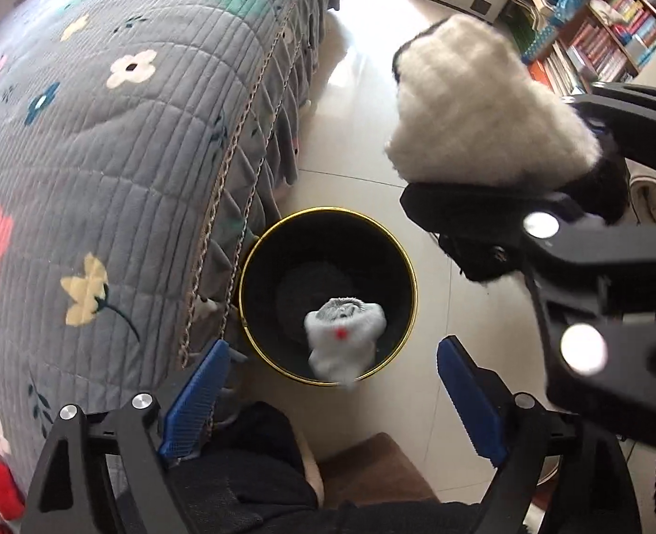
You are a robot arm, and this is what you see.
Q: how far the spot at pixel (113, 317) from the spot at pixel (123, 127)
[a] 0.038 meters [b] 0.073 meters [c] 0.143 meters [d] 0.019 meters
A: [c] 0.143 meters
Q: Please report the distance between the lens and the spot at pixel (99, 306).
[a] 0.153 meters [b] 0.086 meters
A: [a] 0.153 meters
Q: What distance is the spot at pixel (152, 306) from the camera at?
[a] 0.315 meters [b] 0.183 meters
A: [b] 0.183 meters
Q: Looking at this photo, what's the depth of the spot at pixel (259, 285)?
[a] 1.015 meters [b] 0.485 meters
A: [b] 0.485 meters
